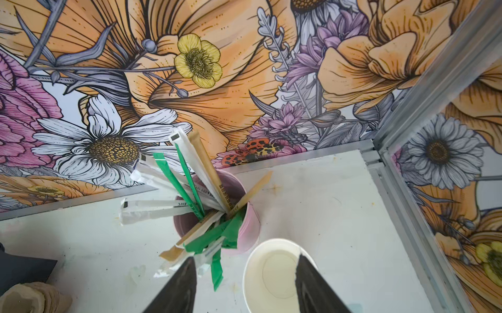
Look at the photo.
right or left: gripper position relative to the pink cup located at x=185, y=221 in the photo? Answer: right
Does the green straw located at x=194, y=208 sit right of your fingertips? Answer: no
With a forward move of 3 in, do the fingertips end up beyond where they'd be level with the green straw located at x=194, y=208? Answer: no
